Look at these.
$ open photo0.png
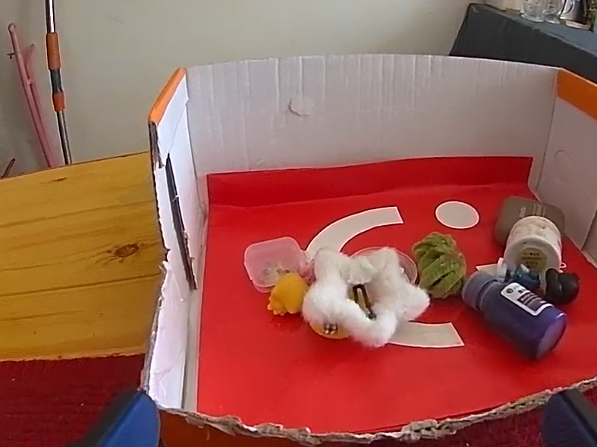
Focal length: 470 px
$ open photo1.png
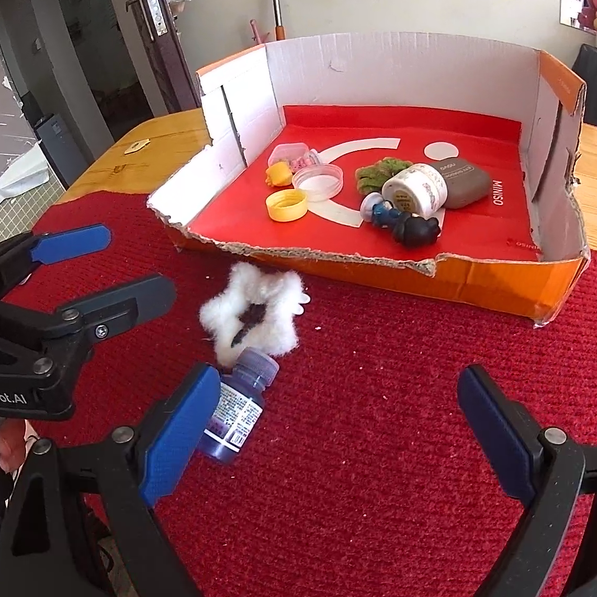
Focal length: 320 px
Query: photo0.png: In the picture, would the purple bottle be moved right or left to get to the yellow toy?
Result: left
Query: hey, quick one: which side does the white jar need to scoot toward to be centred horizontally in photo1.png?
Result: left
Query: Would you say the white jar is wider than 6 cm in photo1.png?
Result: no
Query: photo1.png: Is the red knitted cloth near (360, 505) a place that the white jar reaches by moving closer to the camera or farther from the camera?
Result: closer
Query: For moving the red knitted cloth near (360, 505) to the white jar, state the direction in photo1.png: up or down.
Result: up
